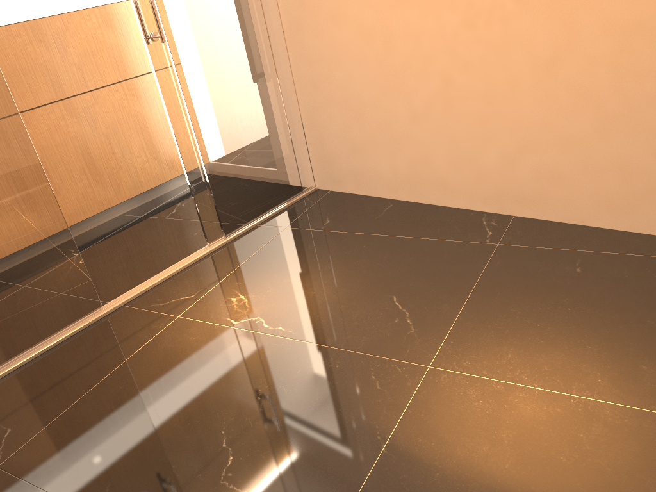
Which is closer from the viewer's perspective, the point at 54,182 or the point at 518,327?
the point at 518,327

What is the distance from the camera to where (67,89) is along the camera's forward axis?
3885 millimetres

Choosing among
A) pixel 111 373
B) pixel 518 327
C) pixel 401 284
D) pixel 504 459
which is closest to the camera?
pixel 504 459

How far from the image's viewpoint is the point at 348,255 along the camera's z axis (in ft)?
10.2

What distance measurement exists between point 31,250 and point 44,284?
183 mm

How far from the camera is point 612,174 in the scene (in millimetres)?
2715

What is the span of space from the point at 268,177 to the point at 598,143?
197cm

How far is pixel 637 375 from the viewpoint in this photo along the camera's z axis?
194 centimetres

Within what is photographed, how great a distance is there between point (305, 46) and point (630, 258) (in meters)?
2.24

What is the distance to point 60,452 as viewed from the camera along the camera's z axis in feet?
6.99

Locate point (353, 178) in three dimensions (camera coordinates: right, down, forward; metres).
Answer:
(0.17, -0.46, 3.83)

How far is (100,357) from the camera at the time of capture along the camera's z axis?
2657 millimetres

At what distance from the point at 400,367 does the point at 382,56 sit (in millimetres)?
1871

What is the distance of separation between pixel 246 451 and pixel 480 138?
2036 mm

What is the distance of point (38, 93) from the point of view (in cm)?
375

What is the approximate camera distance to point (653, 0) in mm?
2294

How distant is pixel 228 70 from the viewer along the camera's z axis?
335cm

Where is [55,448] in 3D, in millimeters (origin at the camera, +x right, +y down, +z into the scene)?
(-1036, 768, 2158)

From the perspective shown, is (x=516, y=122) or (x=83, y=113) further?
(x=83, y=113)

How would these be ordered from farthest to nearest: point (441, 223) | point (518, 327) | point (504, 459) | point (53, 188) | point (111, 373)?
point (53, 188) > point (441, 223) > point (111, 373) > point (518, 327) > point (504, 459)

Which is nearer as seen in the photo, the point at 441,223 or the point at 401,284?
the point at 401,284

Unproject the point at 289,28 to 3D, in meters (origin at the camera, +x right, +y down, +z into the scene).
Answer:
(-0.24, -1.38, 3.59)

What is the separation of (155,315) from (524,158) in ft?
6.82
